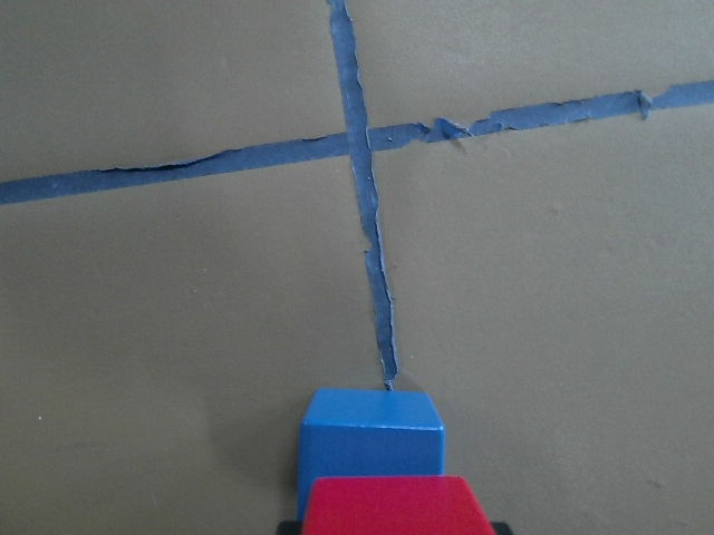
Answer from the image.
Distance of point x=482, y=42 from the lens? It's roughly 9.0 in from the lens.
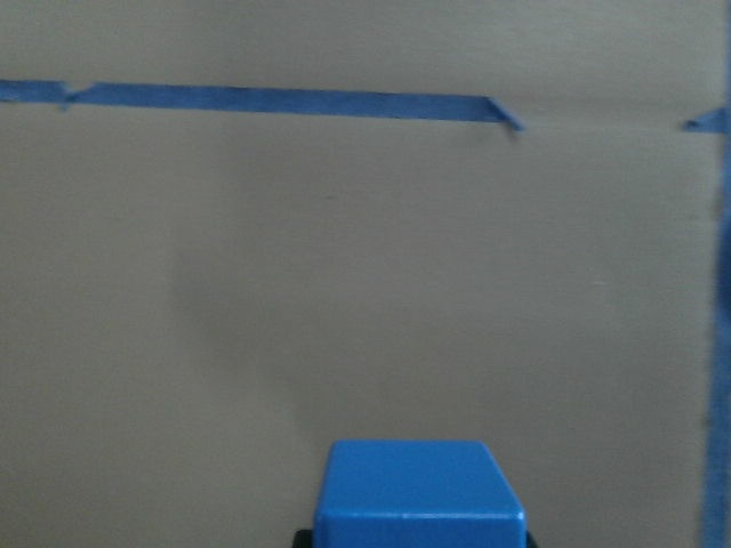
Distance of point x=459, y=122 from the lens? It's roughly 8.2 in from the lens.
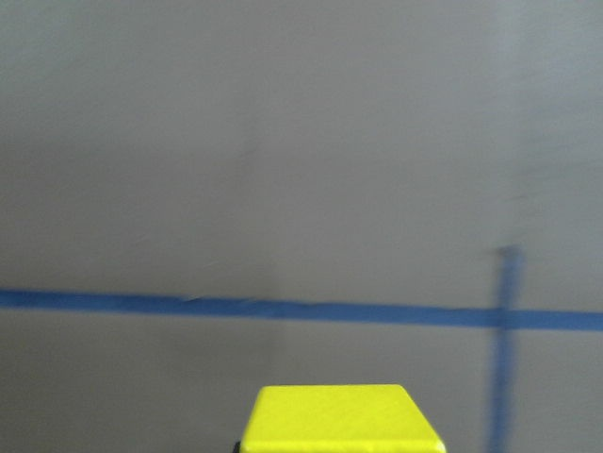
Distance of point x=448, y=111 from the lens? It's roughly 9.0 in from the lens.
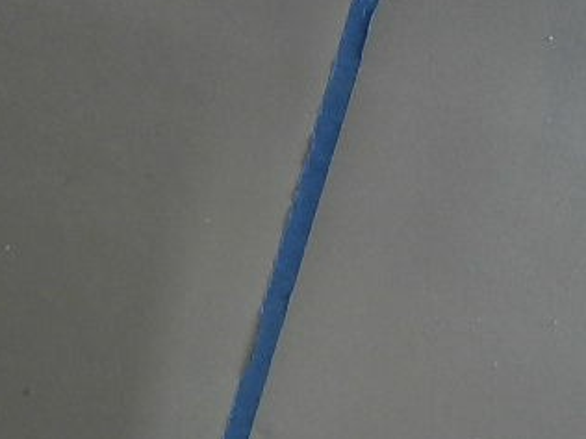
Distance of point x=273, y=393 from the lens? It's roughly 13.8 in from the lens.
